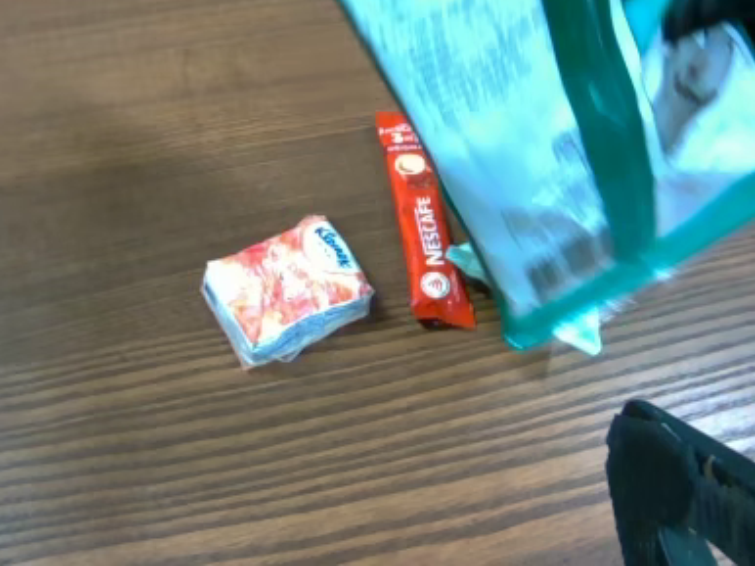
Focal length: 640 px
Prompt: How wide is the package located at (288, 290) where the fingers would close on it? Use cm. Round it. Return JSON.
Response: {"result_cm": 7}

